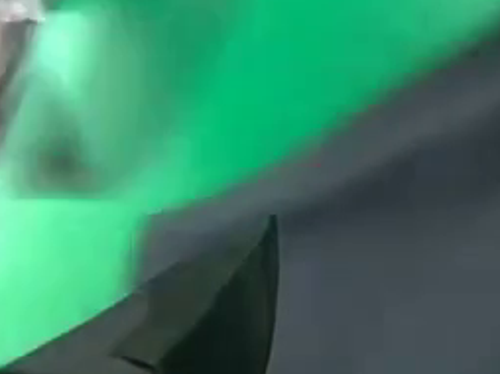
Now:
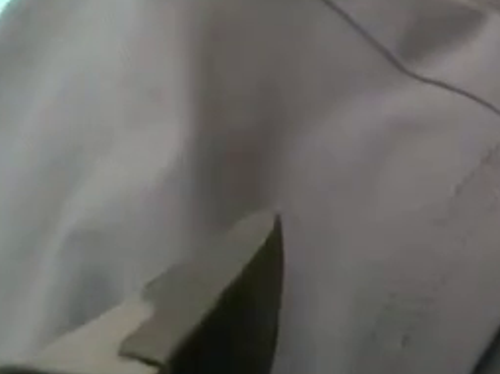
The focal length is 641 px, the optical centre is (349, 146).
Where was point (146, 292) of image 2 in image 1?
on the gripper
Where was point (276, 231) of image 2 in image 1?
on the gripper
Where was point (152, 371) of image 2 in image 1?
on the gripper
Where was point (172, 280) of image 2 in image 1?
on the gripper
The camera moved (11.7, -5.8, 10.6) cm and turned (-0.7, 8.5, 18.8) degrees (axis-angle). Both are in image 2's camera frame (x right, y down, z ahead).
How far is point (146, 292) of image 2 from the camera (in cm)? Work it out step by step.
In image 1: it moves with the camera, so can't triangulate
Estimated depth ≈ 7.5 cm
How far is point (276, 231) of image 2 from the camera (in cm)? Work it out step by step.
In image 1: it moves with the camera, so can't triangulate
Estimated depth ≈ 9.9 cm
